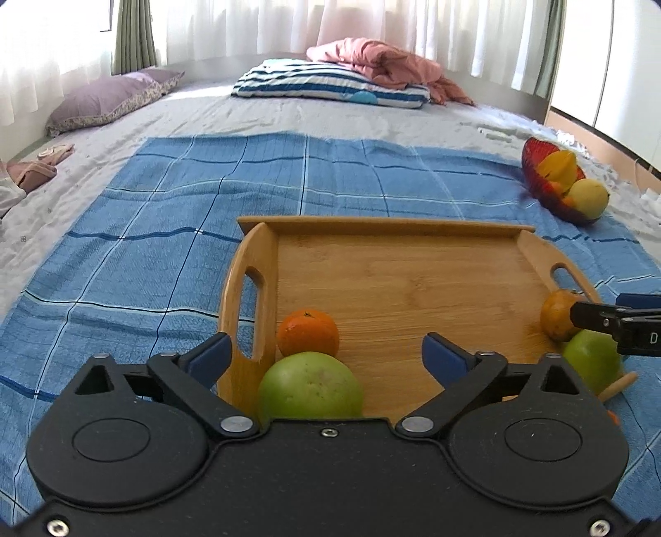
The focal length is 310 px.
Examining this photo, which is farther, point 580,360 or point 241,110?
point 241,110

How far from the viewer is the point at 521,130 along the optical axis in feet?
3.023

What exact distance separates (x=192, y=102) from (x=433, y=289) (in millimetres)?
1050

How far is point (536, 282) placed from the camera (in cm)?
29.4

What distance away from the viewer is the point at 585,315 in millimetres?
159

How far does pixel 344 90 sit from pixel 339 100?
40 millimetres

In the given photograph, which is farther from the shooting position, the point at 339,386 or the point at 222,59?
the point at 222,59

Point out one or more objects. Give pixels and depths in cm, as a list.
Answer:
- tray (397, 264): 29.8 cm
- pillow (326, 85): 92.7 cm
- bright orange tangerine (308, 333): 18.9 cm
- green guava (310, 390): 14.0 cm
- grey bed sheet (207, 112): 78.9 cm
- blue checked blanket (165, 231): 31.2 cm

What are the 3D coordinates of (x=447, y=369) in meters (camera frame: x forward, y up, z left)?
(0.111, -0.043, -0.046)

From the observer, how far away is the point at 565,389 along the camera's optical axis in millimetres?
68

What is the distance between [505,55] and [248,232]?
1.825 m

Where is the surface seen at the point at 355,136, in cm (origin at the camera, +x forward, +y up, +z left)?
(64.1, 27.4, -5.6)

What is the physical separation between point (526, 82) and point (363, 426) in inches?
80.14

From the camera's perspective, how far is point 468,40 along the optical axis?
48.06 inches

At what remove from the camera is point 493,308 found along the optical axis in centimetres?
26.2

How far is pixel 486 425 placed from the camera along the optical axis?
5.5cm

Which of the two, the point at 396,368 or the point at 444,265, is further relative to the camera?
the point at 444,265

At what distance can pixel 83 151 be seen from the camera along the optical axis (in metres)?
0.567
